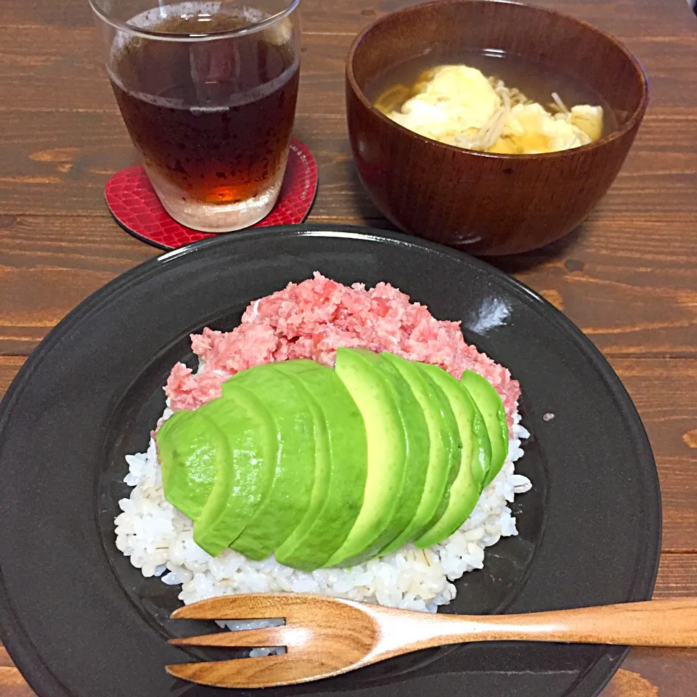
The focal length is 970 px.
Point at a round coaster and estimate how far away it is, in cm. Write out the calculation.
Location: (173, 234)
Opposite edges: (112, 215), (316, 187)
Span in the image = √((316 - 112)² + (215 - 187)²) = 206 px
Actual span ≈ 9.2 cm
Depth = focal length × actual span / span in the image = 970 × 9.2 / 206 = 43.3 cm
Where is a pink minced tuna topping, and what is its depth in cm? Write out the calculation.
Location: (327, 331)
Opposite edges: (191, 343), (502, 366)
Span in the image = √((502 - 191)² + (366 - 343)²) = 312 px
Actual span ≈ 11.4 cm
Depth = focal length × actual span / span in the image = 970 × 11.4 / 312 = 35.4 cm
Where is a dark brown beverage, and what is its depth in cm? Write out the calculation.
Location: (210, 105)
Opposite edges: (157, 24), (266, 191)
Span in the image = √((266 - 157)² + (191 - 24)²) = 199 px
Actual span ≈ 7.8 cm
Depth = focal length × actual span / span in the image = 970 × 7.8 / 199 = 38.0 cm
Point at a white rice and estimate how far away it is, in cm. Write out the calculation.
Location: (364, 583)
Opposite edges: (117, 545), (515, 534)
Span in the image = √((515 - 117)² + (545 - 534)²) = 398 px
Actual span ≈ 13.4 cm
Depth = focal length × actual span / span in the image = 970 × 13.4 / 398 = 32.7 cm
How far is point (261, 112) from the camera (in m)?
0.38
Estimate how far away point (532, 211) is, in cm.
37.7
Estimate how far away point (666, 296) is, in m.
0.41
